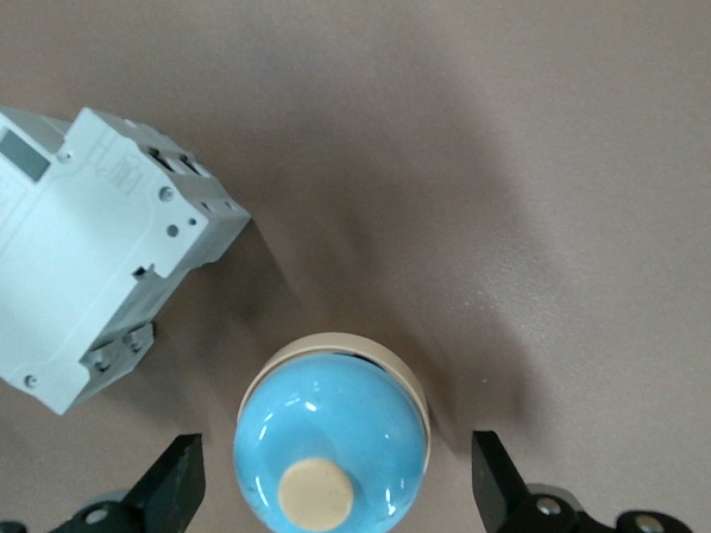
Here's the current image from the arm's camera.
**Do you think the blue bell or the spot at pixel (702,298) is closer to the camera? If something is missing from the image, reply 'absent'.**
The blue bell.

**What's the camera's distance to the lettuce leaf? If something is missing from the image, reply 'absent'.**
absent

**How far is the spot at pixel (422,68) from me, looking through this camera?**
Roughly 0.140 metres.

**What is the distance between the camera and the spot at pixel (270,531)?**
Roughly 0.168 metres.

